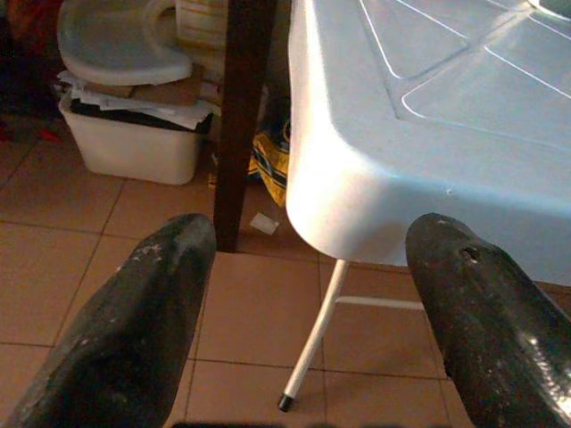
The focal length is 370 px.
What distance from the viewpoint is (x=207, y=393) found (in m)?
0.717

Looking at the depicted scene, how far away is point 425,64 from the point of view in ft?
0.546

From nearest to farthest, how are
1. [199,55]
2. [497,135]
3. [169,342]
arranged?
[169,342], [497,135], [199,55]

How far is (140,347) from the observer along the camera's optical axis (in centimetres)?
5.9

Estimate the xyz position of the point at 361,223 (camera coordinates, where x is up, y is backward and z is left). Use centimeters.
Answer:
(-0.3, -11.9, -2.4)

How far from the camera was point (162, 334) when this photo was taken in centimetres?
6.5

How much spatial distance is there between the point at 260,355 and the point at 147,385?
0.771 m

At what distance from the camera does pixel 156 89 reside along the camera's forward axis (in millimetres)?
907

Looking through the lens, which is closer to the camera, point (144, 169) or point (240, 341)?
point (240, 341)

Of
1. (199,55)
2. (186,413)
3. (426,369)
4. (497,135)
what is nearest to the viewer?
(497,135)

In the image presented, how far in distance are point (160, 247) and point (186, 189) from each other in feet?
3.064

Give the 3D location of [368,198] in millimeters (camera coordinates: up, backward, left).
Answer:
(5, -112, -25)

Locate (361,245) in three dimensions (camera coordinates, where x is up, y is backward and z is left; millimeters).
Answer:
(-11, -127, -26)

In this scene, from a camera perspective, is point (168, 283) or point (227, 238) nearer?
point (168, 283)

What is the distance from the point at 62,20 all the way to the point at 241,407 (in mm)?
984

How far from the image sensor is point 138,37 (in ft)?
3.130

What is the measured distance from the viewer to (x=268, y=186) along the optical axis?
3.195 ft

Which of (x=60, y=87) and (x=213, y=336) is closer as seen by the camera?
(x=213, y=336)

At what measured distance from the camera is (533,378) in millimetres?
54

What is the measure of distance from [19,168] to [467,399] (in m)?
1.106

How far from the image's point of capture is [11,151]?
92.3cm

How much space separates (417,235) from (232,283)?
78.9 centimetres

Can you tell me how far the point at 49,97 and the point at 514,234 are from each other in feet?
3.990
